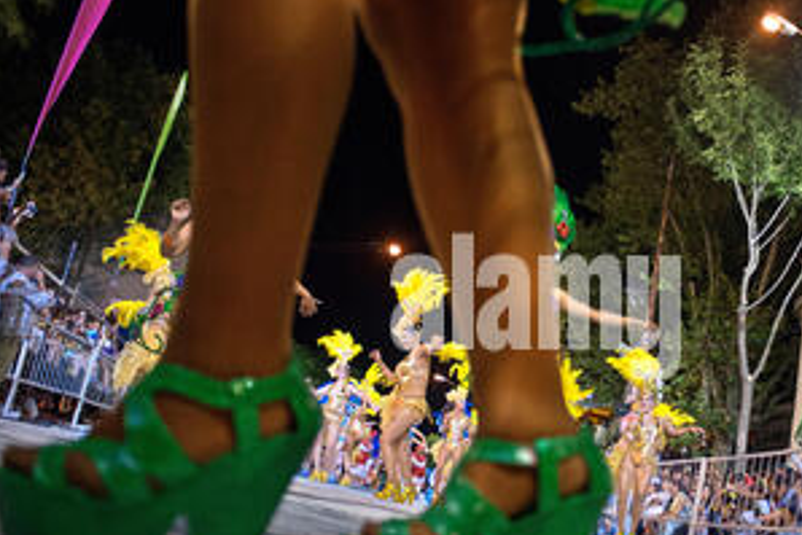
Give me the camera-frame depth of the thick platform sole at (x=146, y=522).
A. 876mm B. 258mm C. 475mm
A. 876mm

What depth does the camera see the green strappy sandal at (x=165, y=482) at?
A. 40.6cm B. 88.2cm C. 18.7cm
B. 88.2cm

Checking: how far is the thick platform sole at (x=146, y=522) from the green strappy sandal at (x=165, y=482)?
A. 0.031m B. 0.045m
A. 0.031m

